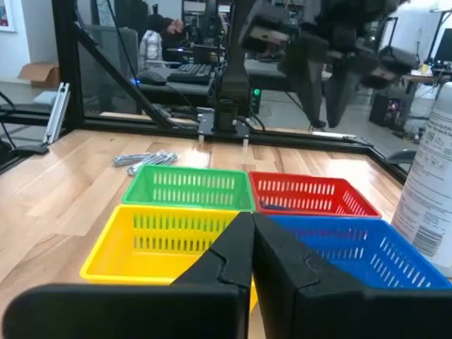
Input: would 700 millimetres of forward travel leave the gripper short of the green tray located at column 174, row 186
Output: no
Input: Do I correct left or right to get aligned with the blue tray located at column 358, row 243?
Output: right
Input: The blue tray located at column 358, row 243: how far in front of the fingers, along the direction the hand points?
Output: ~21.0 centimetres
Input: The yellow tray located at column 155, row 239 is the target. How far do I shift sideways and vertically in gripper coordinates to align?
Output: 9.1 centimetres left, then 13.6 centimetres down
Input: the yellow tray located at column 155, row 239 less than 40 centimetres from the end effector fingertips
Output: yes
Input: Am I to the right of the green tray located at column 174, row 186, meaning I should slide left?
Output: yes
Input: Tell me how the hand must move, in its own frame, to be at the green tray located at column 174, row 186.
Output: 8.8 centimetres left, then 12.1 centimetres down, then 31.2 centimetres forward
